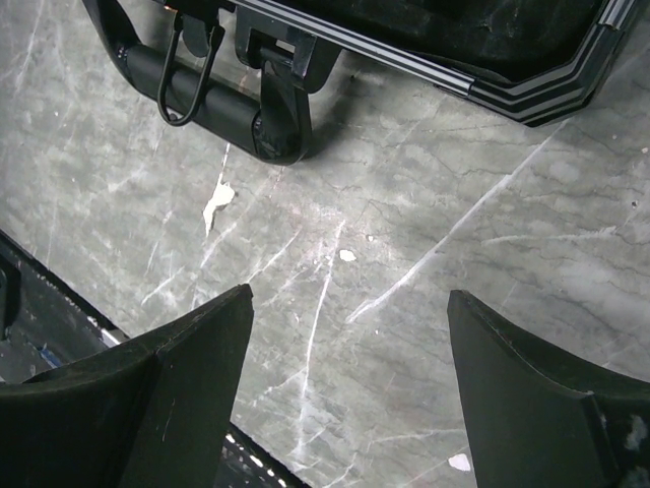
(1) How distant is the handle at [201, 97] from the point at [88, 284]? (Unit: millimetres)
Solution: ~190 millimeters
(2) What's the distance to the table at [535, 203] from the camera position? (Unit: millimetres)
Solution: Roughly 158 millimeters.
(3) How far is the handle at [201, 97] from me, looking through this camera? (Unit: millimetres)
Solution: The depth is 204 millimeters.
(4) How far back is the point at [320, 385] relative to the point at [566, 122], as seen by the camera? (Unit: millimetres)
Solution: 81 millimeters.
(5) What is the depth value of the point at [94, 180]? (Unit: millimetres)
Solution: 300 millimeters, roughly.
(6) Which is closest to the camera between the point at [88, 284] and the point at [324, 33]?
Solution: It's the point at [324, 33].
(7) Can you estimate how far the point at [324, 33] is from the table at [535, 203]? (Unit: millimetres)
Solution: Somewhere around 96 millimeters.
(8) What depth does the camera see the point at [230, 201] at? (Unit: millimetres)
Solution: That's 240 millimeters.
